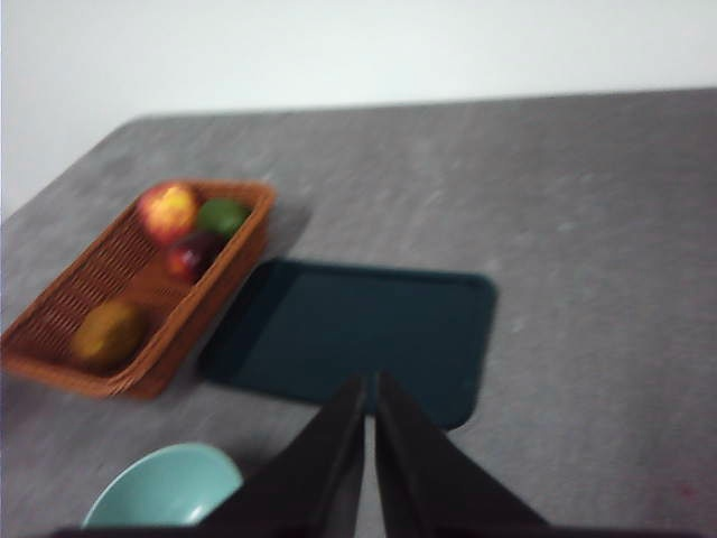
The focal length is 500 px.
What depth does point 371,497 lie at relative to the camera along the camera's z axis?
368 mm

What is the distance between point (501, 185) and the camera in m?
0.584

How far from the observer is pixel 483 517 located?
0.220 ft

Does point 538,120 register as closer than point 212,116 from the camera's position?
Yes

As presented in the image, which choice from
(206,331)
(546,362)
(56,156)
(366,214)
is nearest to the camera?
(546,362)

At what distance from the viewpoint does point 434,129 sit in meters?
0.705

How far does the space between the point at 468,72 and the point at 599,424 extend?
51.3 cm

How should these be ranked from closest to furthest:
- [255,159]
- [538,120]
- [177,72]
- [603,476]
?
1. [603,476]
2. [538,120]
3. [255,159]
4. [177,72]

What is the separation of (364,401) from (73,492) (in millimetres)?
435

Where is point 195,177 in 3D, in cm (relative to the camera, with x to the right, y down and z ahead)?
(-26.1, -13.7, 77.0)

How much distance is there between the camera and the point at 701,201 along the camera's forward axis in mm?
495

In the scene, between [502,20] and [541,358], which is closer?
[541,358]

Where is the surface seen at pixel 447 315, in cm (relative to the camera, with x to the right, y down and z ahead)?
(7.4, 4.4, 46.5)

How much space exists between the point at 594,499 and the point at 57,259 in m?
0.700

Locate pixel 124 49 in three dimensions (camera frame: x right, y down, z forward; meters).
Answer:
(-0.422, -0.379, 0.883)

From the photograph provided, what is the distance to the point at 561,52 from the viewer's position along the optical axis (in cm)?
64.6

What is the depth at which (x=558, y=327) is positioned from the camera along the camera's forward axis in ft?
1.419

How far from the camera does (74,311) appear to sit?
1.824 feet

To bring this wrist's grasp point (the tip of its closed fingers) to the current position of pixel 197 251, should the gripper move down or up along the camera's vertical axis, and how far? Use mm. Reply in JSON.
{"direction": "up", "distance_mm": 47}

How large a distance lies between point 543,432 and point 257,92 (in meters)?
0.713

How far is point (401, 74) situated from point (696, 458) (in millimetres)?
602

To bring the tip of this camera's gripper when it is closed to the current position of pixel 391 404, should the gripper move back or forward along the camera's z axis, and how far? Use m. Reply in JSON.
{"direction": "back", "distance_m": 0.021}

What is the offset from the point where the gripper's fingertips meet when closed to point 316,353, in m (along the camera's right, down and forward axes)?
(-0.048, 0.051, 0.347)

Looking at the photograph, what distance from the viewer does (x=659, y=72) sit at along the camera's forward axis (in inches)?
24.58

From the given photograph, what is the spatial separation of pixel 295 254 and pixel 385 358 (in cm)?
19.3

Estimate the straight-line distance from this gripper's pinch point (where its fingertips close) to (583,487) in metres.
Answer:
0.286
